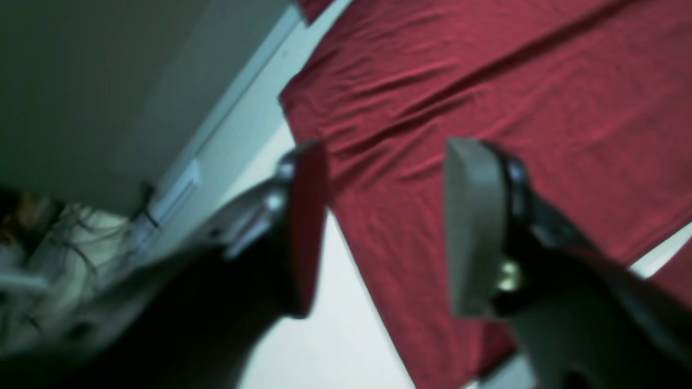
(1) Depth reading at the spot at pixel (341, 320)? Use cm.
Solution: Approximately 40 cm
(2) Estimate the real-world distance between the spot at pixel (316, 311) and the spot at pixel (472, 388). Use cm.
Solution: Approximately 19 cm
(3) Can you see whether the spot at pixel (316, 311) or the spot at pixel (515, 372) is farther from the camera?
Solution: The spot at pixel (316, 311)
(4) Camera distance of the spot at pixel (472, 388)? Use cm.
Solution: Approximately 28 cm
